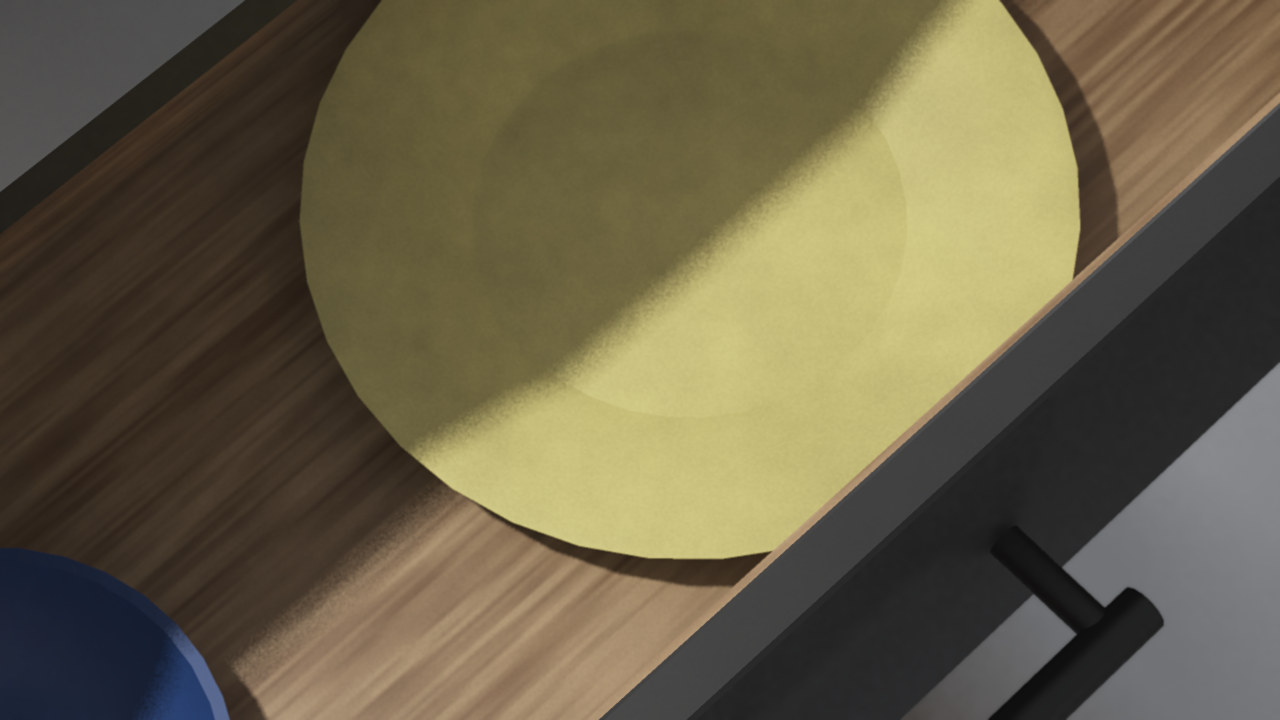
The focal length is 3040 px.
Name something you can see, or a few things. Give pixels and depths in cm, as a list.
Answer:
- plate (678, 246): 72.6 cm

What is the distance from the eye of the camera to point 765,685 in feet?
1.838

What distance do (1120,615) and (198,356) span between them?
0.768 feet

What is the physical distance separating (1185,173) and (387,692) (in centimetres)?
23.0

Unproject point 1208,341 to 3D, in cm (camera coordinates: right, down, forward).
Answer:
(11.9, -0.4, 63.7)

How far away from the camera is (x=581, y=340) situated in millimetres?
716

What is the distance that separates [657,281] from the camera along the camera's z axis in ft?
2.369

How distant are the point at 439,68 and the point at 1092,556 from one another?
391mm

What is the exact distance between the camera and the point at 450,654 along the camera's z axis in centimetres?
68.8

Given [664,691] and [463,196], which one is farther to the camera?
[463,196]

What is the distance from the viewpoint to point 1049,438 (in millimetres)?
590

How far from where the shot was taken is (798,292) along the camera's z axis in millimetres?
720

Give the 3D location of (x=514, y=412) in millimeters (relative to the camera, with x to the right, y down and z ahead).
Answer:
(-29, 12, 702)

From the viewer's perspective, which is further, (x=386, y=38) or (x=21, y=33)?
(x=386, y=38)

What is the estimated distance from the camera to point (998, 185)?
28.43 inches

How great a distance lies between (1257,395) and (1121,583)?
0.087 meters

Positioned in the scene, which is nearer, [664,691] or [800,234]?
[664,691]

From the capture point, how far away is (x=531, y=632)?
69.0cm
